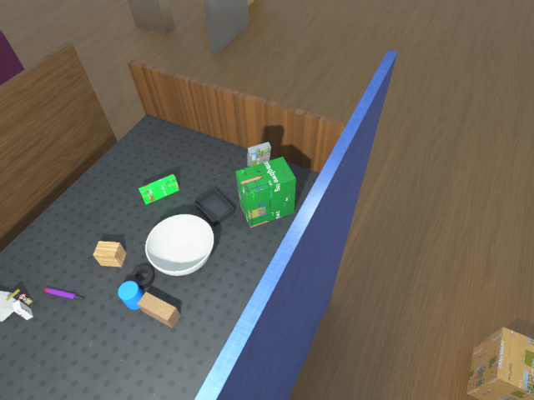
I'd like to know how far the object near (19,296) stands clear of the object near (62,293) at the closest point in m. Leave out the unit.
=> 0.03
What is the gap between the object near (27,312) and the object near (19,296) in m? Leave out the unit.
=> 0.01
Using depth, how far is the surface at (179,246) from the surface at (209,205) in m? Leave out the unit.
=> 0.15
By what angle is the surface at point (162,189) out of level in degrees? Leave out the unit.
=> 90
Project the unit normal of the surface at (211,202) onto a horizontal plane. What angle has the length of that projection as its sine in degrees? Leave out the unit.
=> 0
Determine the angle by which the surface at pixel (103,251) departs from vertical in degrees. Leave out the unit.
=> 88
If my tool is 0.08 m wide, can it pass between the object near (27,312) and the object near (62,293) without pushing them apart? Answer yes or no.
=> No.
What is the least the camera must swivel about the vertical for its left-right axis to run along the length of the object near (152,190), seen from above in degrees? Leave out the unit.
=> 30
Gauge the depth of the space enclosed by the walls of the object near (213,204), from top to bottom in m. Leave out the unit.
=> 0.02
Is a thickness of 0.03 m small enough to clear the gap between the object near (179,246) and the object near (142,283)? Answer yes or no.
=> No.
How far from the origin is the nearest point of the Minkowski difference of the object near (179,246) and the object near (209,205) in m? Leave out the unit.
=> 0.04
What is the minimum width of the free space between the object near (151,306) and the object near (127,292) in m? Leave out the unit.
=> 0.01
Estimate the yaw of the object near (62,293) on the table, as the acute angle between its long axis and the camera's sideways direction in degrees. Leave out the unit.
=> 14
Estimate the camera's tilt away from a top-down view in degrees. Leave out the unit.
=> 38
